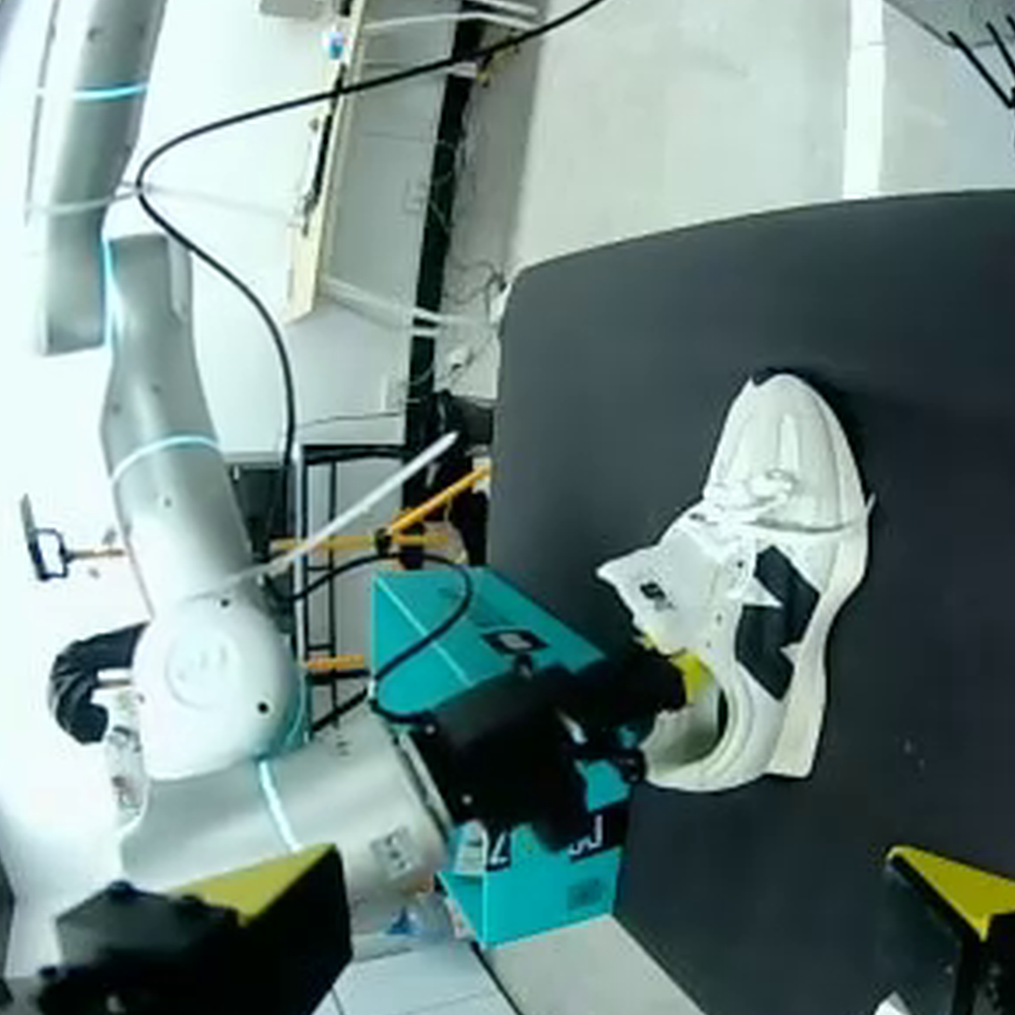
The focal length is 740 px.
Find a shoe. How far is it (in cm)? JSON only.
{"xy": [747, 582], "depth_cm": 46.2}
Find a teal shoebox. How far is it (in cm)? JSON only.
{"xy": [512, 883], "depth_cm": 67.9}
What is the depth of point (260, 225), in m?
2.655
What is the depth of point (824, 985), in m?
0.505
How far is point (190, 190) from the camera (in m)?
2.433
